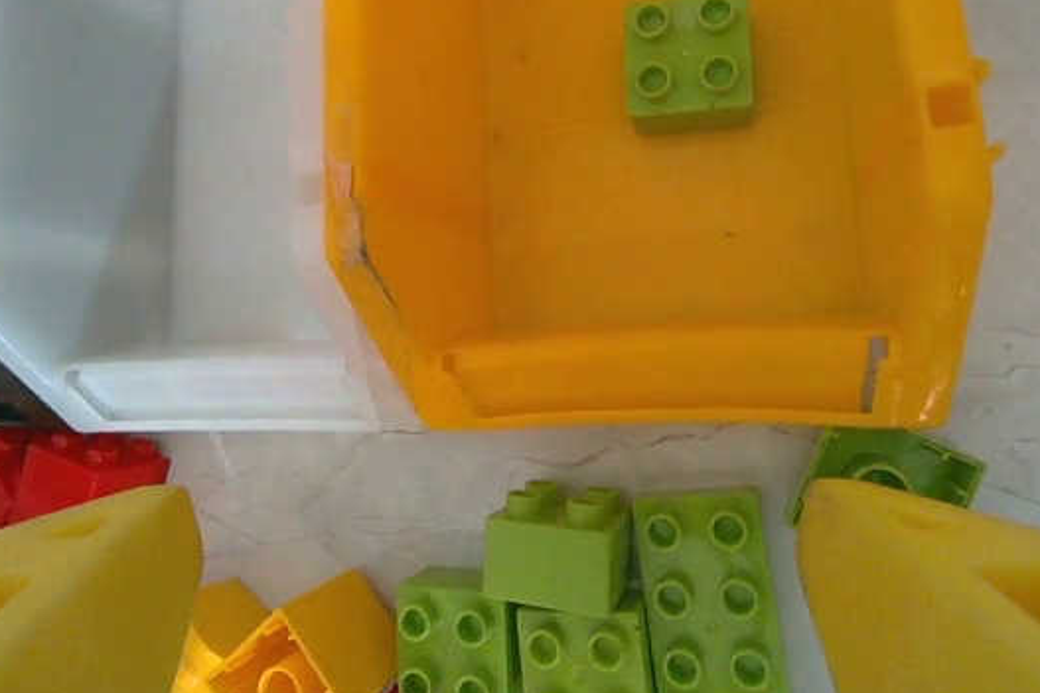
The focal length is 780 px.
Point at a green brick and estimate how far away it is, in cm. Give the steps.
Position in the image: (652, 595)
Opposite edges: (646, 607), (771, 590)
Span in pixels = sqrt((771 - 646)^2 + (607 - 590)^2) = 126 px
Real span ≈ 3.1 cm
Depth = focal length * real span / span in pixels = 780 * 3.1 / 126 = 19.2 cm
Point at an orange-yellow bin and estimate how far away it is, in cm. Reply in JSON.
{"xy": [652, 350], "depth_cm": 17.0}
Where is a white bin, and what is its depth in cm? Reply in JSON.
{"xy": [121, 151], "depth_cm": 25.7}
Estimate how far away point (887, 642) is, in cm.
7.5
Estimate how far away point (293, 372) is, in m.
0.202
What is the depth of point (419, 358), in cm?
17.9
